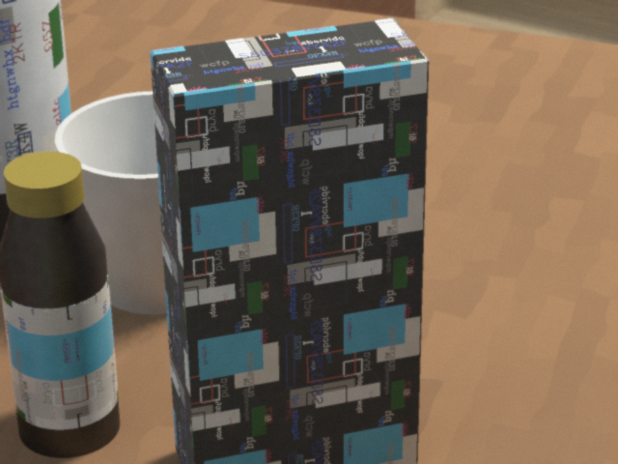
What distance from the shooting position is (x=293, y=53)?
61.2cm

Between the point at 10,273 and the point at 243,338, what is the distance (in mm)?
98

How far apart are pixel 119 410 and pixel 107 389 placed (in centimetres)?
2.3

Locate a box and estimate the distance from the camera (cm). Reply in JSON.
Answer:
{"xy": [294, 244], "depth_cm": 62.9}

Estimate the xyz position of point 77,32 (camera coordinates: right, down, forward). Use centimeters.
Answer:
(-14.5, -12.5, 107.2)

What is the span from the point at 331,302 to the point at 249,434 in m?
0.065

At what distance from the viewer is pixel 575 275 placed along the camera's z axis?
82.3 cm

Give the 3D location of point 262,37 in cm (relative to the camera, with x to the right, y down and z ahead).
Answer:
(-1.7, -7.1, 62.4)

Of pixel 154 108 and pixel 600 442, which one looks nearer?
pixel 154 108

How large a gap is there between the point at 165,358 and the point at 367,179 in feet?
0.602

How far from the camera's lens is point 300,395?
2.183 feet

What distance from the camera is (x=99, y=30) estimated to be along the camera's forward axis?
1074 millimetres

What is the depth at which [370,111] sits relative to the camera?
610 millimetres

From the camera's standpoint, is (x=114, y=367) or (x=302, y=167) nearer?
(x=302, y=167)

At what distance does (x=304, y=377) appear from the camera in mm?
661

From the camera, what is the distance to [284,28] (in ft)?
3.521

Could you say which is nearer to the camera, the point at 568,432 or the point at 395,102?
the point at 395,102

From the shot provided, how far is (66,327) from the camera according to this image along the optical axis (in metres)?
0.674
